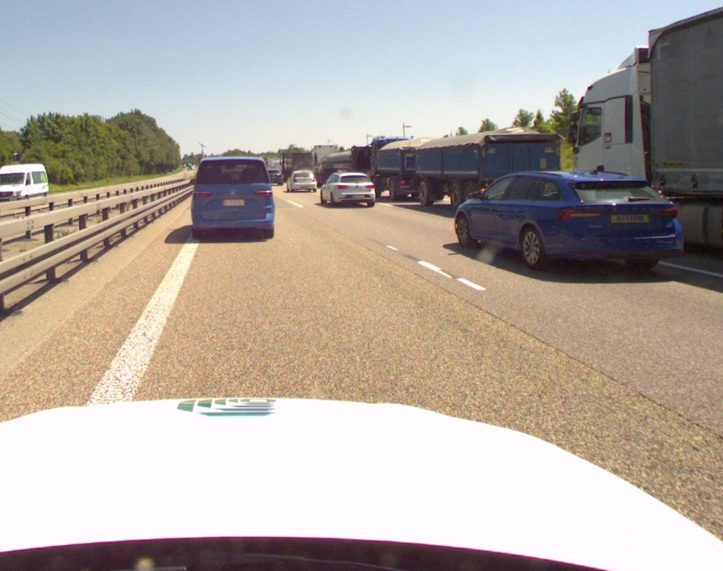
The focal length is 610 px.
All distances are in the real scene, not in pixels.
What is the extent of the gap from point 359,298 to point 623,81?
8.68m

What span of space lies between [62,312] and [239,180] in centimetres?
689

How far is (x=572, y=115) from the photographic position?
14.3 m

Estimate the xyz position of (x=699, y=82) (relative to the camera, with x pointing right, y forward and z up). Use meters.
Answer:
(5.33, 11.06, 3.34)

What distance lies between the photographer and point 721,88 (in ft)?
35.0

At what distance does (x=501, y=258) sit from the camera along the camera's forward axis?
1097cm

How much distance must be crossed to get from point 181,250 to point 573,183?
22.4ft

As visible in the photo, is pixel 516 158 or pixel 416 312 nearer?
pixel 416 312

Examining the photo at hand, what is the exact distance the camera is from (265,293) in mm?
7644

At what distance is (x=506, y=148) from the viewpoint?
66.6 feet

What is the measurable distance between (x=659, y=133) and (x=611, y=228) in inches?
166

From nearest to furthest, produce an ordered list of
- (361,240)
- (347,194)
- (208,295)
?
(208,295) < (361,240) < (347,194)

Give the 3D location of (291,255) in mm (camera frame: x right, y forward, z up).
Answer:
(-1339, 11027, 519)

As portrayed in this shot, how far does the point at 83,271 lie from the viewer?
357 inches

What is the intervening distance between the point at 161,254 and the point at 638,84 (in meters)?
9.52

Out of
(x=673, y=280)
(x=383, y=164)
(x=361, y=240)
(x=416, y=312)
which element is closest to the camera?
(x=416, y=312)

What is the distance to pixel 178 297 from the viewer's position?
7.25m

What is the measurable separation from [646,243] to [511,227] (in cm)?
211

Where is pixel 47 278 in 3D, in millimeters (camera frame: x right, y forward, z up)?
(-4455, 7991, 2)

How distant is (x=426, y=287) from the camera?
8346mm

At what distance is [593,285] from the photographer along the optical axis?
876cm

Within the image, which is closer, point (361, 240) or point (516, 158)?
point (361, 240)

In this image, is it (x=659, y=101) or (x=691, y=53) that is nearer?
(x=691, y=53)
